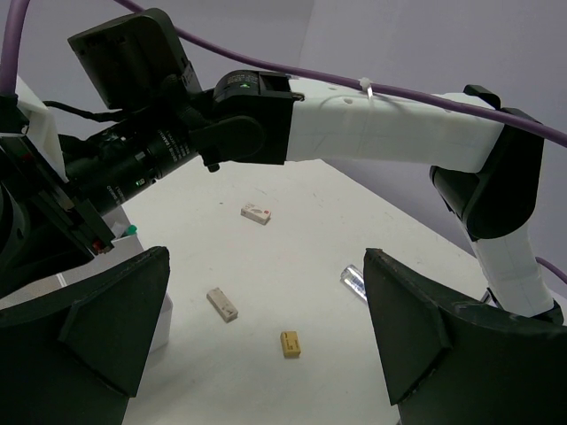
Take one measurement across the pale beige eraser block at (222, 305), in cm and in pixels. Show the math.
Actual size ≈ 5.6 cm
Edge pixels: (211, 290), (233, 319)
Apparent size = sqrt((233 - 211)^2 + (319 - 290)^2) = 36 px
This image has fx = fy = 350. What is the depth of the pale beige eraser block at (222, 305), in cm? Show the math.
Distance from the camera = focal length * actual size / apparent size = 350 * 5.6 / 36 = 54.4 cm
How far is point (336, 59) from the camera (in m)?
0.929
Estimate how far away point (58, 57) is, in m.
0.593
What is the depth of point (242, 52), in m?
0.859
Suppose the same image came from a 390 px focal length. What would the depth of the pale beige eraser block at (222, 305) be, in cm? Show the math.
Distance from the camera = focal length * actual size / apparent size = 390 * 5.6 / 36 = 60.7 cm
